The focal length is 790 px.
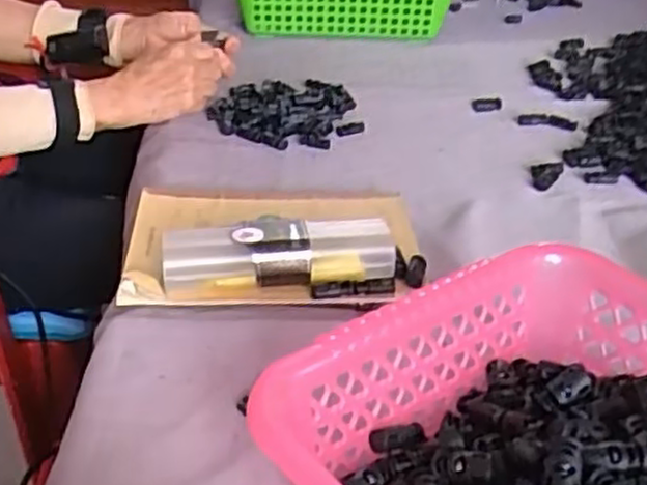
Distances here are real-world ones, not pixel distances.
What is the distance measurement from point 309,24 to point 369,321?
69.8 centimetres

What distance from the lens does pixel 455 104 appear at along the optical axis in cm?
84.2

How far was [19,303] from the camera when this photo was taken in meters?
0.763

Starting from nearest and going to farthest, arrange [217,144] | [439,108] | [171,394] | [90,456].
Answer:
[90,456]
[171,394]
[217,144]
[439,108]

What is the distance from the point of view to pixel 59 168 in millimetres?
777

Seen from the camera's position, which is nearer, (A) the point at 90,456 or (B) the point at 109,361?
(A) the point at 90,456

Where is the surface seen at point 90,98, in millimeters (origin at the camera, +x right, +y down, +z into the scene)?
(-226, -140, 748)

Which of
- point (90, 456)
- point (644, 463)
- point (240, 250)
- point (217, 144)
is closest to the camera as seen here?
point (644, 463)

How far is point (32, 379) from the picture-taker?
2.558 feet

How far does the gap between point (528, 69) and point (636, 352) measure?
1.943ft

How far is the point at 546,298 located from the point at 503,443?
9.6cm

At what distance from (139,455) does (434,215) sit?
33.1cm

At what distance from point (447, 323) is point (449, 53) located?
640mm

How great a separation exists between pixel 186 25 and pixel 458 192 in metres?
0.396

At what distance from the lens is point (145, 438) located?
1.311ft

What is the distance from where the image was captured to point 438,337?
0.390 metres

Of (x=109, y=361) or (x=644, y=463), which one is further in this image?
(x=109, y=361)

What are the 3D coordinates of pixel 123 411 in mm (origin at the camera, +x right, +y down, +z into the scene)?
(-107, 91, 416)

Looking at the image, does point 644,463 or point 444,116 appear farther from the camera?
point 444,116

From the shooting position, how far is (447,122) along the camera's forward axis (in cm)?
80.5

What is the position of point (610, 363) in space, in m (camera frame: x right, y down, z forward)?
(0.147, 0.062, 0.418)

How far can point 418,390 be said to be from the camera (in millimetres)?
392

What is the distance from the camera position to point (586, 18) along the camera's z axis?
3.682 ft
